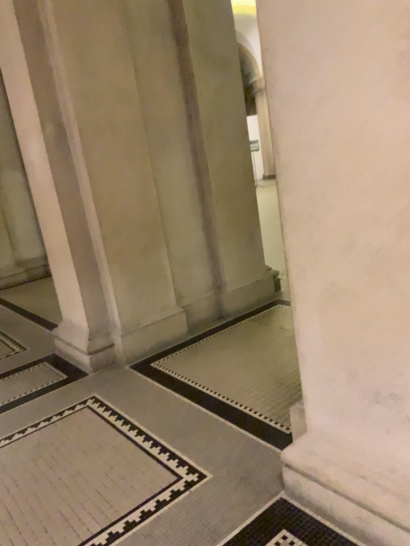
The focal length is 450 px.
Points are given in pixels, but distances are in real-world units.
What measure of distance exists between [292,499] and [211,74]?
3.21 meters

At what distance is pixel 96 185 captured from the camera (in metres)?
3.26

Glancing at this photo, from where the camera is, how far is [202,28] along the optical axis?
3.71 metres

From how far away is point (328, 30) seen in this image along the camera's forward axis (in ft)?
4.28

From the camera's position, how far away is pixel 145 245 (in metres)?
3.53

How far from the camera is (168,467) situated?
2201 mm

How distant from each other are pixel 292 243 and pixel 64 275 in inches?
96.3

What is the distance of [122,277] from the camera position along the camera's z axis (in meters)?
3.40

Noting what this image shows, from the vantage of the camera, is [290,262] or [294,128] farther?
[290,262]

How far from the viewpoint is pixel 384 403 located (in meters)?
1.50

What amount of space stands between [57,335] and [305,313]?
8.47 feet

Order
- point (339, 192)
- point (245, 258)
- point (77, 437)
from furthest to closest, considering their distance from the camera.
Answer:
point (245, 258) → point (77, 437) → point (339, 192)

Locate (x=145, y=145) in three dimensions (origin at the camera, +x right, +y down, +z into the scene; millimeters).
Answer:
(-450, -935, 3480)

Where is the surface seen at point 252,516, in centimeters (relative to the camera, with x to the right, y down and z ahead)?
(19, 99, 180)

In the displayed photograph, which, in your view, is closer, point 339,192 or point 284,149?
point 339,192

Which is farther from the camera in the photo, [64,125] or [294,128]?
[64,125]

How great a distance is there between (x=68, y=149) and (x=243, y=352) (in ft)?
6.29

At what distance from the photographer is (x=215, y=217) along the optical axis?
3988mm

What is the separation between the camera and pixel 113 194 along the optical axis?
10.9 ft

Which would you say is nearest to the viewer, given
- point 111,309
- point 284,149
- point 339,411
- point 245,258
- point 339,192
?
point 339,192

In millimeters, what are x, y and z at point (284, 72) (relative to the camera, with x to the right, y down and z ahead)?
(258, -629, 1468)

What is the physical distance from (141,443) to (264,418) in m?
0.67

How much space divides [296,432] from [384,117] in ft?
4.73
